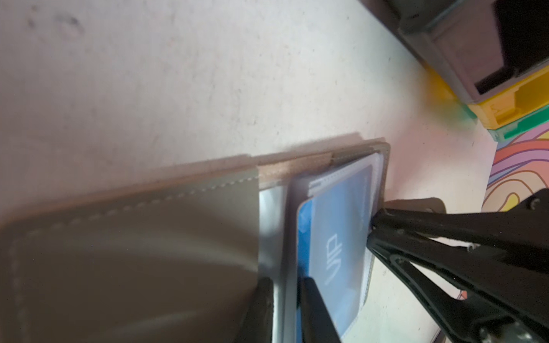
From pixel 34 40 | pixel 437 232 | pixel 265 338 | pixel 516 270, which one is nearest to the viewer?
pixel 34 40

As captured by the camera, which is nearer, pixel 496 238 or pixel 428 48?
pixel 428 48

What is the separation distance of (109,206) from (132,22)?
0.037 meters

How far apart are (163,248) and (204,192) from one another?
0.016m

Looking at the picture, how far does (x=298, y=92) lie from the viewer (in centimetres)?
8.7

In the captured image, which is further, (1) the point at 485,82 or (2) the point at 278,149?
(1) the point at 485,82

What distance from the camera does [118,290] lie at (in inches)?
2.55

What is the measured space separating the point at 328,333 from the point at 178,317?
4.2cm

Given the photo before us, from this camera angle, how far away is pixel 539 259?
11.5cm

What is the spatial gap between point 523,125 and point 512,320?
12.16 inches

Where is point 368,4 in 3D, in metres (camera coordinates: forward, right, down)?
(0.100, 0.039, -0.065)

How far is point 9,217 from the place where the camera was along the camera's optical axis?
5.0 centimetres

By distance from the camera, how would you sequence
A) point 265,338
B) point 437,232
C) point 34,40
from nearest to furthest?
point 34,40
point 265,338
point 437,232

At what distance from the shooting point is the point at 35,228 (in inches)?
2.05

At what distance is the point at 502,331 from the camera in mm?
121

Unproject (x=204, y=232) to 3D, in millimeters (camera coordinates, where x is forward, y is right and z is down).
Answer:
(76, -20, 16)

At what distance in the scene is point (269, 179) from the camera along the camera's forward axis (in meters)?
0.091

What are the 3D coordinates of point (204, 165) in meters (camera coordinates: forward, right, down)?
(0.073, -0.019, -0.002)

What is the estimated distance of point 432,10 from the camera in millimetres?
75

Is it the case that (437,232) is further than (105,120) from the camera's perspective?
Yes

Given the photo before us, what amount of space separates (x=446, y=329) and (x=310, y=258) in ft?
0.320

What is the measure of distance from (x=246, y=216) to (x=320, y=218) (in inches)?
1.21

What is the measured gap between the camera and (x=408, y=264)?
13.8 centimetres
